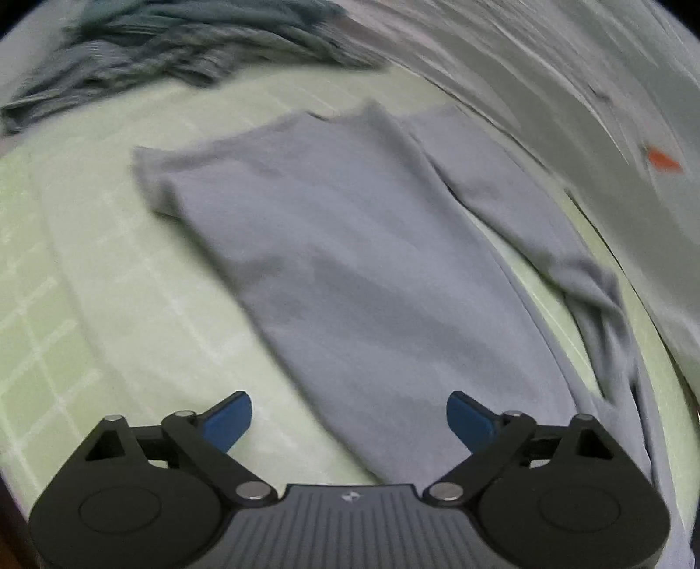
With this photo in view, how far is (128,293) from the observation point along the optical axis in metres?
0.162

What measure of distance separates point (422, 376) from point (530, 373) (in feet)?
0.312

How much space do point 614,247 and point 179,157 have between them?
1.793 feet

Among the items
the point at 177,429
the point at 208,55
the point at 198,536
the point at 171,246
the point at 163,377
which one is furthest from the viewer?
the point at 208,55

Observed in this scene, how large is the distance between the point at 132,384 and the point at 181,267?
0.075 m

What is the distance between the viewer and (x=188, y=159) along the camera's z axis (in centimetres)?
21.2

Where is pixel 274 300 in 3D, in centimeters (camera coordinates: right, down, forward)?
(-4.2, -1.1, 18.5)

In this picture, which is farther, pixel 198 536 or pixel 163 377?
pixel 163 377

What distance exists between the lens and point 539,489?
54 mm

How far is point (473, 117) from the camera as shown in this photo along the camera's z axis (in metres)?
0.369

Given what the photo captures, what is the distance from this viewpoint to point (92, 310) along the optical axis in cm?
15.1

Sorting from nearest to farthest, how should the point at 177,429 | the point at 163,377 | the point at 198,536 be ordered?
the point at 198,536
the point at 177,429
the point at 163,377

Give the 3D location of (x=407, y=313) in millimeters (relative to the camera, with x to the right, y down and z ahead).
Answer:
(37, -3, 205)

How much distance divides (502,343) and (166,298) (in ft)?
0.731

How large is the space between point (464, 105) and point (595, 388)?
0.407 m

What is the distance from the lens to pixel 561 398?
0.214 m

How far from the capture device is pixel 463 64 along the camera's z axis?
359mm

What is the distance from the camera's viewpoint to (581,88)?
273mm

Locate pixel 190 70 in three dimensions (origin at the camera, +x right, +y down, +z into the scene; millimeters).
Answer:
(-163, -257, 237)

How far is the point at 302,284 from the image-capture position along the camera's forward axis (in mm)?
194

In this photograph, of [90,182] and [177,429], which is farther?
[90,182]

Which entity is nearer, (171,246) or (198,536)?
(198,536)

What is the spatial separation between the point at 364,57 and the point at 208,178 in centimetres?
30.6
